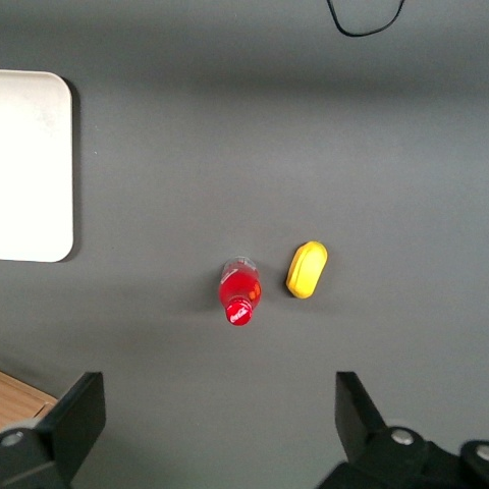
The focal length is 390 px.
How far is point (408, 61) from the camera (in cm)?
54.1
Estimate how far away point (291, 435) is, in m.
0.621
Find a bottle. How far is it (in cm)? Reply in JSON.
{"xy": [240, 290], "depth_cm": 44.1}
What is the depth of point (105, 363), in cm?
59.9
